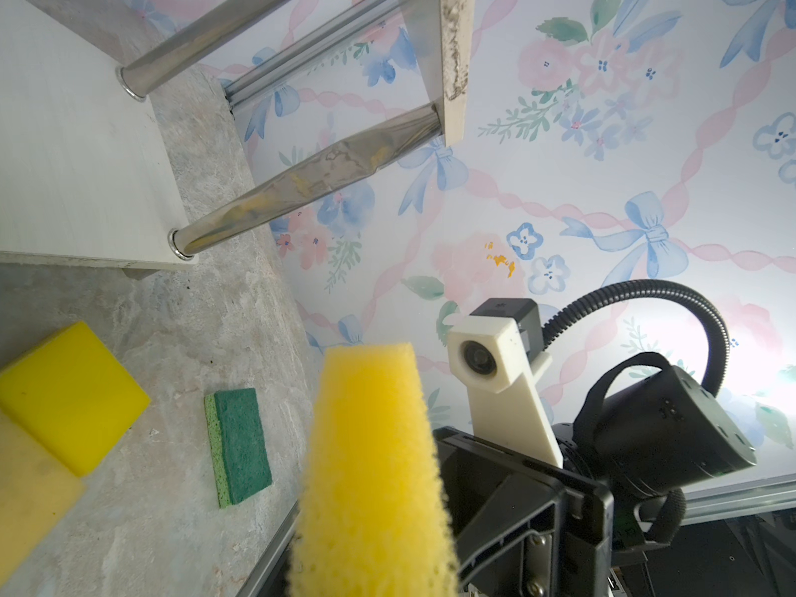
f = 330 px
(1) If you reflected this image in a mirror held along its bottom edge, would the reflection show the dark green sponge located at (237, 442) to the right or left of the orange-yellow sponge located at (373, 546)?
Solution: Left
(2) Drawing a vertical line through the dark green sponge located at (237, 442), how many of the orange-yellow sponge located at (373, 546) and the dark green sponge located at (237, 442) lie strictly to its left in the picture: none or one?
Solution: None
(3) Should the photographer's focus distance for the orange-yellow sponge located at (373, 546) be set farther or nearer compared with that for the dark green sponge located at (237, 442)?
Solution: Nearer
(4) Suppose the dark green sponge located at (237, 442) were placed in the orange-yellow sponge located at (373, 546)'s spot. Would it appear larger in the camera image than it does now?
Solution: Yes
